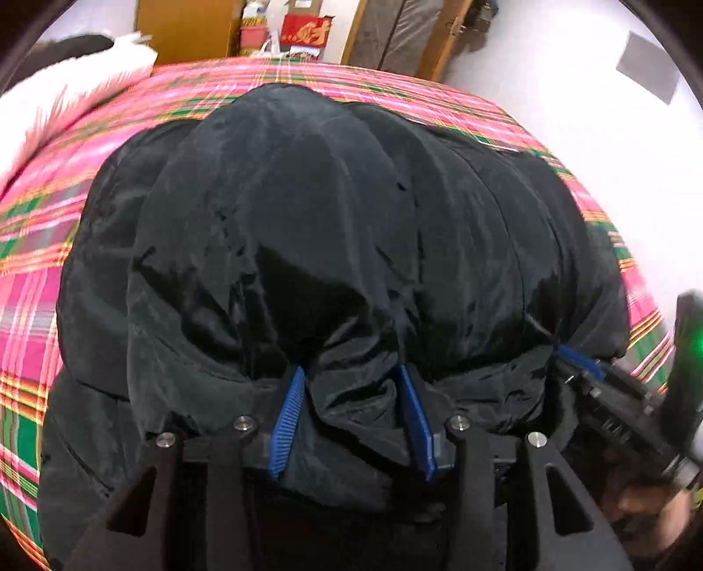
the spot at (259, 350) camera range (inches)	4.0
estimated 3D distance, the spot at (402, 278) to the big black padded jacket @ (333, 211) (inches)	1.5
